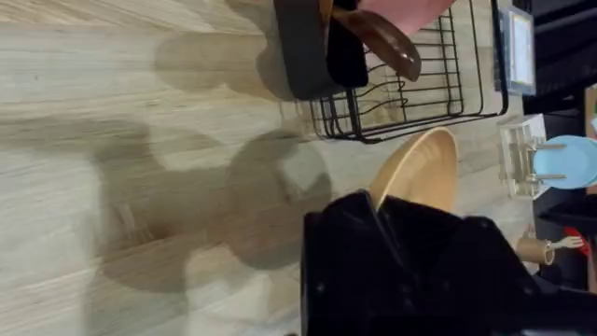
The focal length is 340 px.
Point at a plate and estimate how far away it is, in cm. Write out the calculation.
Location: (571, 161)
Opposite edges: (565, 135), (565, 189)
Size in the image = 189 - 135 = 54 px
Actual size ≈ 11.4 cm
Depth = focal length × actual size / size in the image = 340 × 11.4 / 54 = 71.8 cm
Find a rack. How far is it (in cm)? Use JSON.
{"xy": [367, 115], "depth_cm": 56.1}
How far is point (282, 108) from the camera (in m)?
0.468
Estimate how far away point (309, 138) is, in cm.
49.3
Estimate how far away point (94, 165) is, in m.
0.341
